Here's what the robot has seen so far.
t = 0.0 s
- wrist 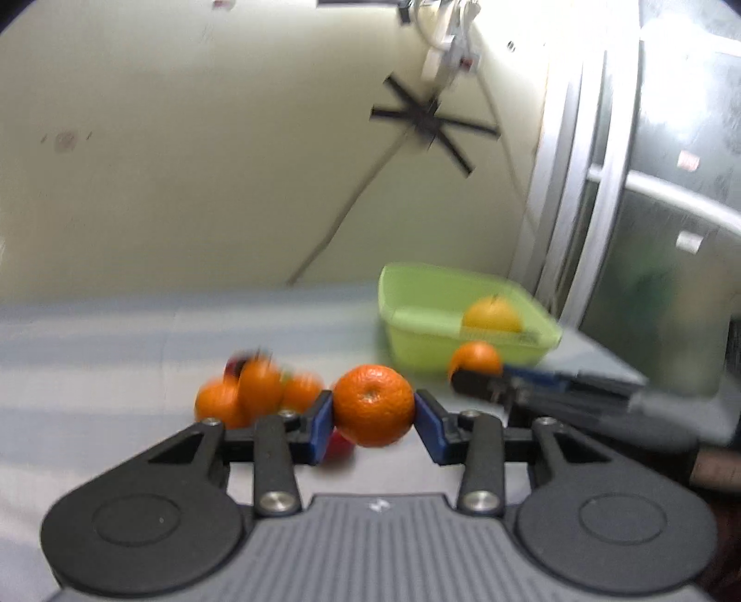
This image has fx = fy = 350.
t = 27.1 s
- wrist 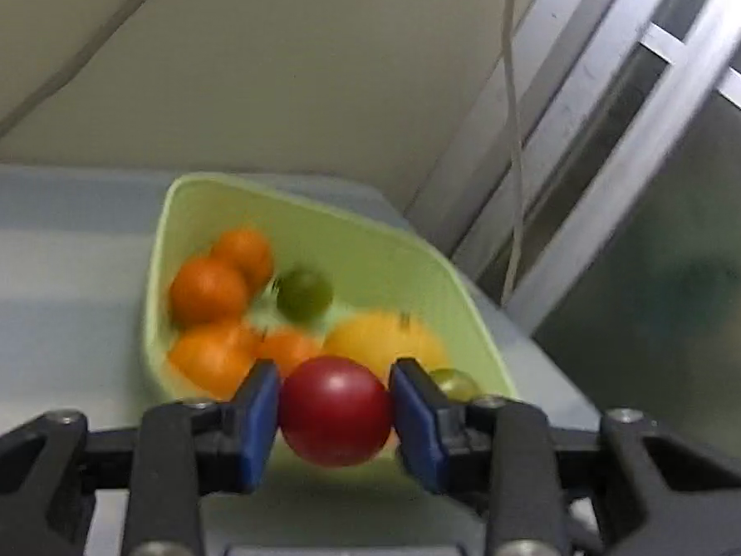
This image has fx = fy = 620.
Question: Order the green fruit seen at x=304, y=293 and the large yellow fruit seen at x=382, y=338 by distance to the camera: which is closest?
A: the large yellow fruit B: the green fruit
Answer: A: the large yellow fruit

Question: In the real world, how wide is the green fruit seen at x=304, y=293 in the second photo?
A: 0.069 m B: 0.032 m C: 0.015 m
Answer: B: 0.032 m

